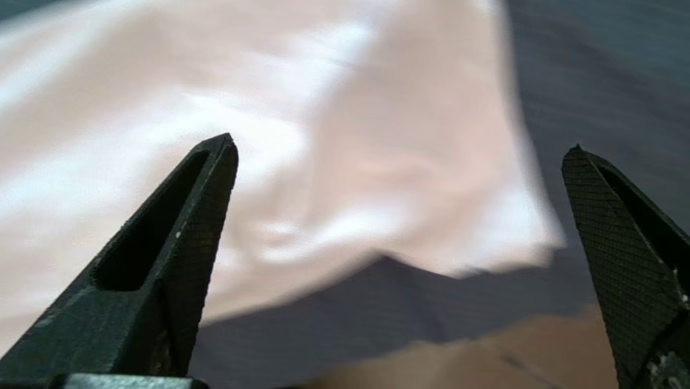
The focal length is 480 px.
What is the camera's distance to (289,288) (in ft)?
0.785

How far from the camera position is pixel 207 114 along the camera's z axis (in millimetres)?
225

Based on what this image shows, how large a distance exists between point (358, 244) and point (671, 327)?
0.154 metres

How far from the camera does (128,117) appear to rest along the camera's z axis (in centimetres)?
22.8

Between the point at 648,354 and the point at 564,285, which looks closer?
the point at 648,354

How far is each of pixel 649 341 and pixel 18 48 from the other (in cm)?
27.8

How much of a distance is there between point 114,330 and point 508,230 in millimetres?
196

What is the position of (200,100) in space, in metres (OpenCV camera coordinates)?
(-0.068, -0.045, 0.228)

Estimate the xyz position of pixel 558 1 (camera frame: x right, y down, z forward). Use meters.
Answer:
(0.104, -0.094, 0.226)

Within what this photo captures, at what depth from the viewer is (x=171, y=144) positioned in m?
0.227

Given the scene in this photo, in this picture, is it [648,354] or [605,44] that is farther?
[605,44]

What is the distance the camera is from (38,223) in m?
0.231

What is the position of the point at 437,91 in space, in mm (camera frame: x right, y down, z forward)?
(44, -50, 226)

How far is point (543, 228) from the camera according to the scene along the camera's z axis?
230mm

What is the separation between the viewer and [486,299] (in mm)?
263

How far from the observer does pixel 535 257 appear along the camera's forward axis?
0.230 metres

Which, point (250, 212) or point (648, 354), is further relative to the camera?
point (250, 212)

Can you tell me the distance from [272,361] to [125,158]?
0.132m

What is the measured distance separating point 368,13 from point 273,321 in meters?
0.166

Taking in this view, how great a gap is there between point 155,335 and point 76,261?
0.621 feet

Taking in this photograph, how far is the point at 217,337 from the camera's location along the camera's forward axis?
0.865 feet
